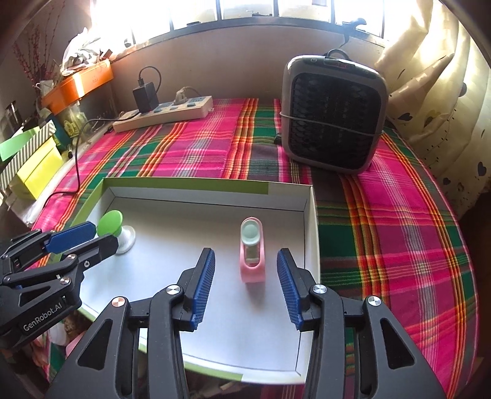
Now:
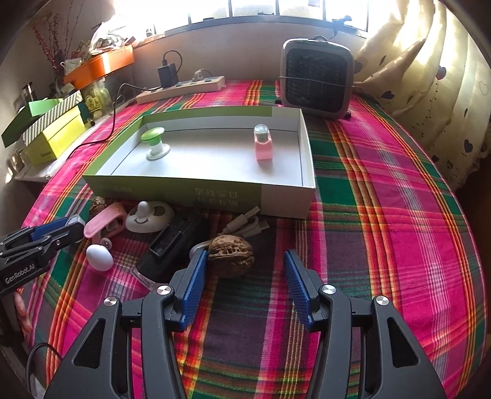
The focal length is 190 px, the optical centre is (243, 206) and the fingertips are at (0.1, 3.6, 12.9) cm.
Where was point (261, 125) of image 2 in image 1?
[251, 222]
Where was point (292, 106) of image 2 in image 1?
[296, 159]
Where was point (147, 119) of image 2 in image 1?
[110, 182]
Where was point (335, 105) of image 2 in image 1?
[357, 160]
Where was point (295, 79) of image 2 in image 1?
[304, 121]
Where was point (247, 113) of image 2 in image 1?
[232, 186]
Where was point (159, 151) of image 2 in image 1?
[123, 242]
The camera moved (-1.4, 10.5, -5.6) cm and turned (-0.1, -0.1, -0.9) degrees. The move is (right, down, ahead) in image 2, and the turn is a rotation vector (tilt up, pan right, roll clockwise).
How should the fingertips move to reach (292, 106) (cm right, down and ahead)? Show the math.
Same point in image 1: (296, 159)
Lens distortion: too large to triangulate
Estimated depth ≈ 27.0 cm
Right of the camera ≈ 7.9 cm
Down from the camera ≈ -16.2 cm
From the fingertips = (right, down, depth) - fingertips = (7.9, -16.2, 27.0) - (0.1, 3.6, 12.9) = (7.8, -19.8, 14.1) cm
Between the fingers? no
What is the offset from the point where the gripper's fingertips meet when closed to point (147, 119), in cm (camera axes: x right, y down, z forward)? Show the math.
Same point in image 1: (110, 182)
Lens distortion: too large to triangulate
Estimated depth ≈ 25.0 cm
Right of the camera ≈ -15.3 cm
Down from the camera ≈ -13.8 cm
From the fingertips = (right, down, depth) - fingertips = (-15.3, -13.8, 25.0) - (0.1, 3.6, 12.9) = (-15.4, -17.4, 12.1) cm
Between the fingers? no
